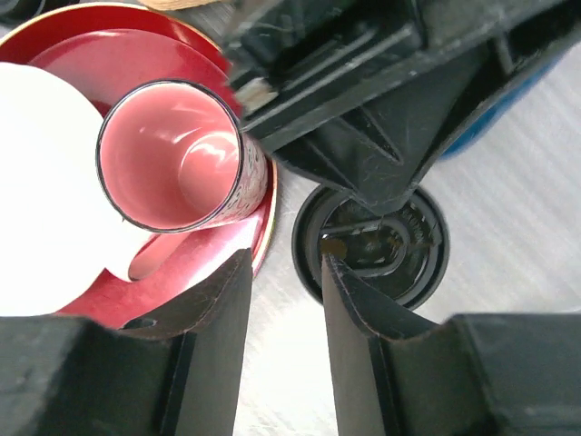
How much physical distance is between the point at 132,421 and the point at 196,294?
4.8 cm

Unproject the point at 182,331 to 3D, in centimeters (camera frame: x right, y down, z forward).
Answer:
(-2.0, 2.1, 6.5)

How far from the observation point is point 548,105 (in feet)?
0.980

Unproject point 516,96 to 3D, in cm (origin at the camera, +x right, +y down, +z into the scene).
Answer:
(17.8, -9.6, 27.9)

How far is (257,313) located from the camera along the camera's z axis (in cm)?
32.2

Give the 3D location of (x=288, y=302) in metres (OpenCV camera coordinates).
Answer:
(-0.003, 0.077, 0.320)

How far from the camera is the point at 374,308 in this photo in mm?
86

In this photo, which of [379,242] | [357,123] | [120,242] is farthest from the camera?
[120,242]

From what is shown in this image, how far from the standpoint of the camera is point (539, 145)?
300 millimetres

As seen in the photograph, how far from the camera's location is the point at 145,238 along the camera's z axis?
0.695 feet

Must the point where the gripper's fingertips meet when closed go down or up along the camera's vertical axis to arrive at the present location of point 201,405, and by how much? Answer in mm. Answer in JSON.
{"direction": "down", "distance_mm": 20}

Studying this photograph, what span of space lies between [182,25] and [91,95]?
0.357 feet

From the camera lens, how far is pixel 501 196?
0.996 feet

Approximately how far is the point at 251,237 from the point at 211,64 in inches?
6.24

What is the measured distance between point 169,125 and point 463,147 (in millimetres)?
225

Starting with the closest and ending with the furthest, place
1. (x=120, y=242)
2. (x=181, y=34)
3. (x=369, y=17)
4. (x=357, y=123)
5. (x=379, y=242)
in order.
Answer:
(x=369, y=17) < (x=357, y=123) < (x=379, y=242) < (x=120, y=242) < (x=181, y=34)

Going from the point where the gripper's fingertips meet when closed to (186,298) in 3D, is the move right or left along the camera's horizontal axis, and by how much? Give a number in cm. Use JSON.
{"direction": "left", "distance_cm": 2.5}

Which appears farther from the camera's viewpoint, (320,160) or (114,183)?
(114,183)

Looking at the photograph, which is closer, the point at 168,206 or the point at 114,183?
the point at 114,183

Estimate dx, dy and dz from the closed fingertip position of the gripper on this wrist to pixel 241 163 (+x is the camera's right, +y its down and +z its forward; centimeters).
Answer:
(-2.5, -4.8, 4.8)

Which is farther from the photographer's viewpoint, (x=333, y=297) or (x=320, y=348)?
(x=320, y=348)

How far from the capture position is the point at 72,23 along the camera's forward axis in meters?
0.310

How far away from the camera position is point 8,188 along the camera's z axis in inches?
12.50

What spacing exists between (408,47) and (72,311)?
366mm

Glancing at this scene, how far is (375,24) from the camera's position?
7.8 centimetres

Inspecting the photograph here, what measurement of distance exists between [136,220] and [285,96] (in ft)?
0.481

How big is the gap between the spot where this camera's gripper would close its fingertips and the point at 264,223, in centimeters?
15.9
